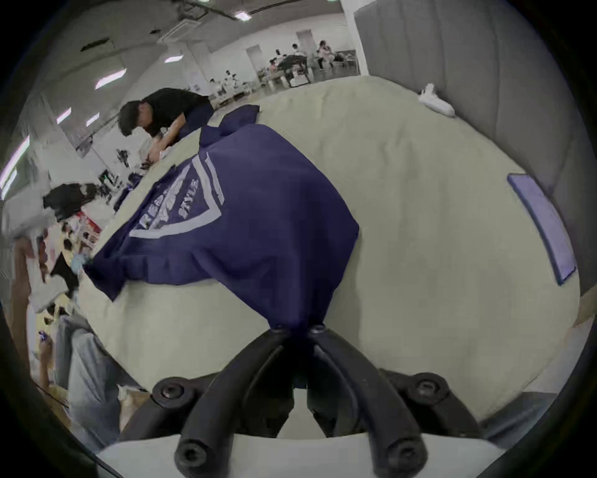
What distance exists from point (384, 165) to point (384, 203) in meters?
0.062

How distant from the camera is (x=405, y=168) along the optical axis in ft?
0.570

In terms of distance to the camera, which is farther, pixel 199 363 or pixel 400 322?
pixel 199 363

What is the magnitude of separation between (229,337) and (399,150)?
0.292 m

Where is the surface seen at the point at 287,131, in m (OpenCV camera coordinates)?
(-0.022, -0.218, 0.316)

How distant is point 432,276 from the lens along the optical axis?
11.2 centimetres

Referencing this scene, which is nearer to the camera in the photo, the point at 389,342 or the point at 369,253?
the point at 389,342

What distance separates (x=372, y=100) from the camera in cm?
31.2

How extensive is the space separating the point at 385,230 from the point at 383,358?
10.5cm

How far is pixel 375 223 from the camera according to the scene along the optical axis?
0.503ft

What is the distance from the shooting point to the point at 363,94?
1.149ft

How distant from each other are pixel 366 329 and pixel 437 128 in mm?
321

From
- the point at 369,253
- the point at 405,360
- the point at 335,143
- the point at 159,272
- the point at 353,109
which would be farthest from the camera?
the point at 353,109

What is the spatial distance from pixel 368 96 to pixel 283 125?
0.240 metres

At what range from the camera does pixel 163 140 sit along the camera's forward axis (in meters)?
0.848

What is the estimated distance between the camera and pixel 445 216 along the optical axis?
0.428 ft

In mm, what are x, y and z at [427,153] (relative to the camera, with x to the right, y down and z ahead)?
(170, -113, 176)

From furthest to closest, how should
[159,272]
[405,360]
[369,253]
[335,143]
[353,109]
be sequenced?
[353,109] → [335,143] → [159,272] → [369,253] → [405,360]

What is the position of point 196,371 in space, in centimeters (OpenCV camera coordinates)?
(-10.3, 13.3, 12.6)

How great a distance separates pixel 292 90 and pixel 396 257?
0.853 m

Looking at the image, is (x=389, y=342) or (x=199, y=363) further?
(x=199, y=363)

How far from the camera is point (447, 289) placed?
0.334ft

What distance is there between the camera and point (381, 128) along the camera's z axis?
0.759ft
